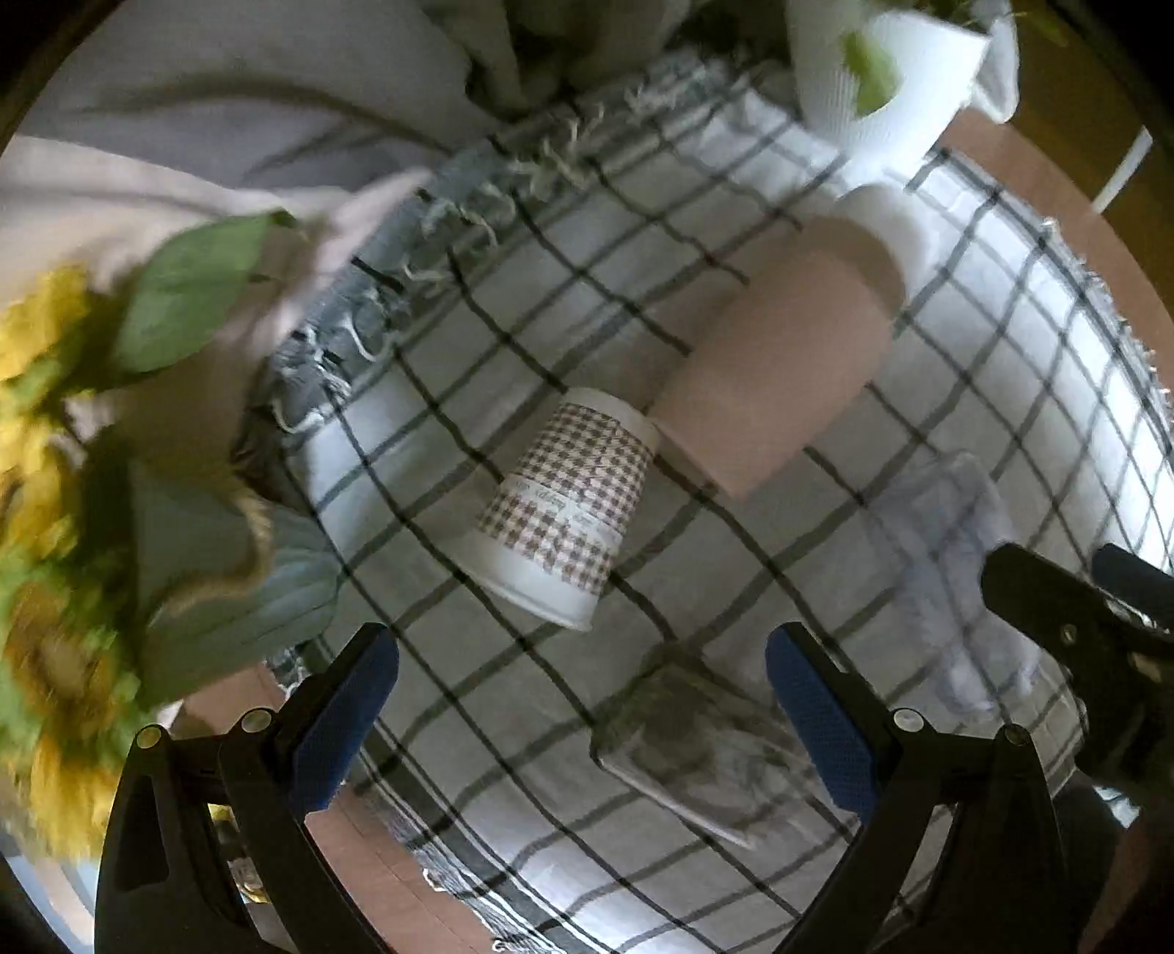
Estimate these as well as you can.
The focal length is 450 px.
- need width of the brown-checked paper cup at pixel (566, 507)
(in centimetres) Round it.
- roughly 6 cm
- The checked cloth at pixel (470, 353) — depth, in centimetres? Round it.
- I'd estimate 27 cm.
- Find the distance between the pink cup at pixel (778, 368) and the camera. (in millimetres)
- 162 mm or so.
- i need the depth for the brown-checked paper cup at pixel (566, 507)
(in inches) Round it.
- 7 in.
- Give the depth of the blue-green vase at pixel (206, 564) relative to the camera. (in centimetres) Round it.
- That's 15 cm.
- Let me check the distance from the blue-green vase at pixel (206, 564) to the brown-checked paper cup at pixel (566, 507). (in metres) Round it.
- Looks like 0.17 m.
